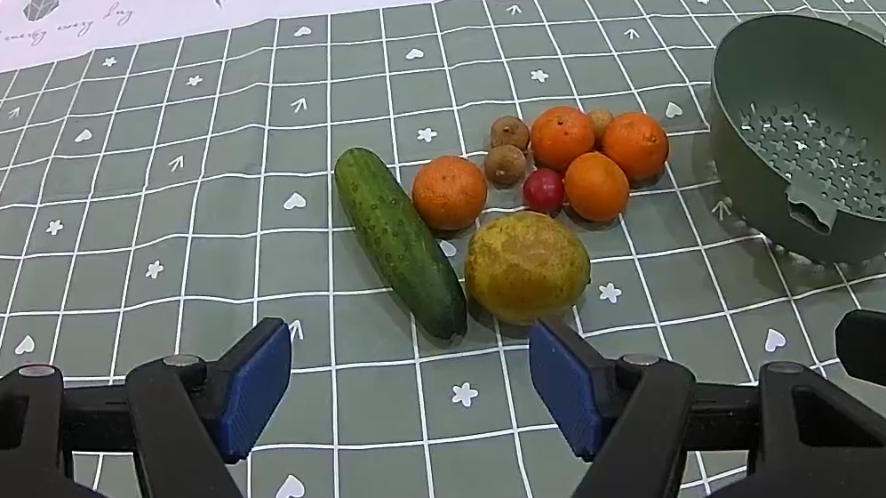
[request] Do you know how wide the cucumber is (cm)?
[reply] Approximately 3.8 cm
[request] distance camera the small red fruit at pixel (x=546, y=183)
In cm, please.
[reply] Approximately 40.9 cm
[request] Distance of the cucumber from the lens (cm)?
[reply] Approximately 36.8 cm
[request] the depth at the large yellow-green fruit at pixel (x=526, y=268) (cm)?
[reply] Approximately 32.9 cm
